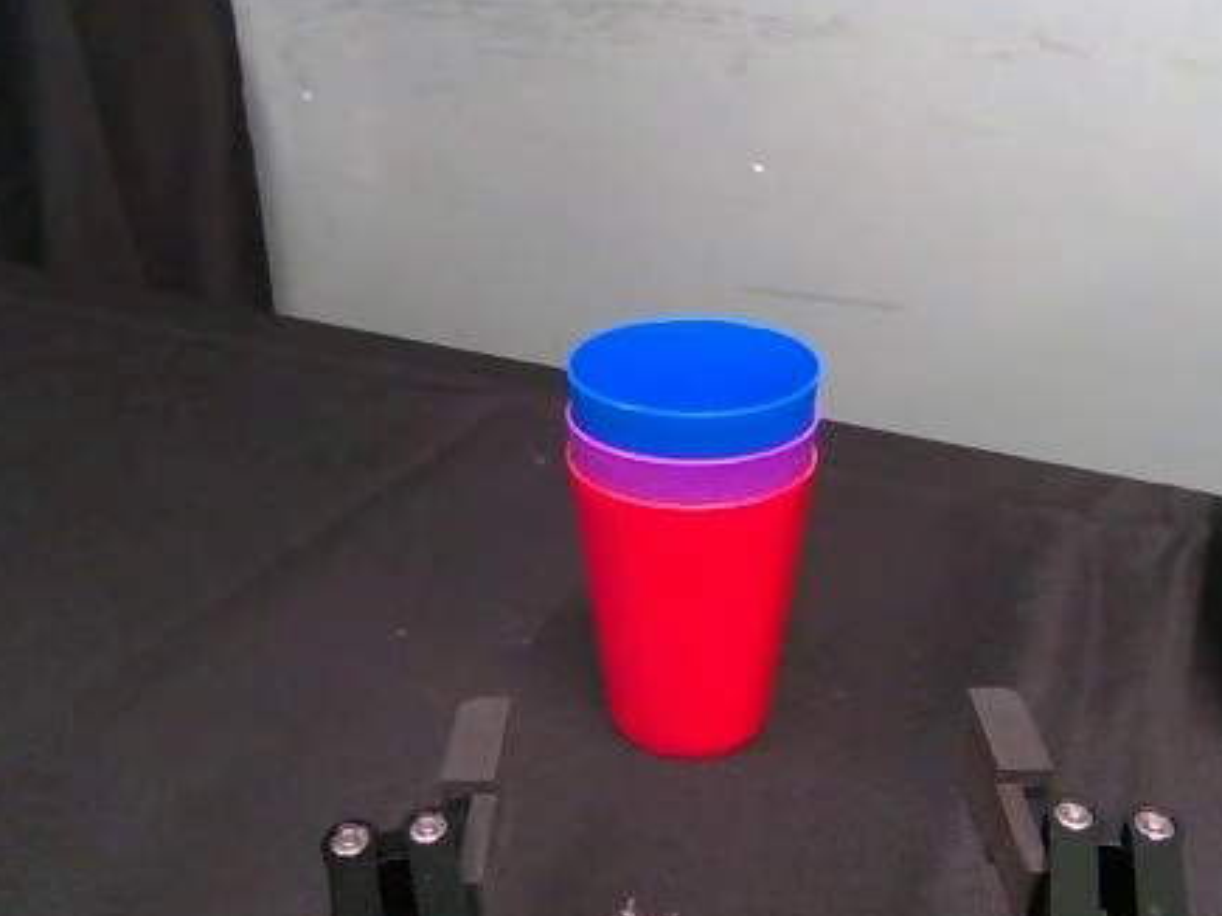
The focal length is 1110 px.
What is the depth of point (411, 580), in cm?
37.5
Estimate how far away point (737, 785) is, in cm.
28.7
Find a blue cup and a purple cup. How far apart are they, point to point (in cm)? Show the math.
Blue cup: pixel (667, 386), depth ~ 30.2 cm
Purple cup: pixel (647, 479), depth ~ 25.6 cm
Gap in the image plane ~ 2.2 cm
Depth gap = 30.2 - 25.6 = 4.6 cm
Straight-line distance = sqrt(gap in the image plane**2 + depth gap**2) = sqrt(2.2**2 + 4.6**2) = 5.1 cm
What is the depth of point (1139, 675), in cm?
32.7
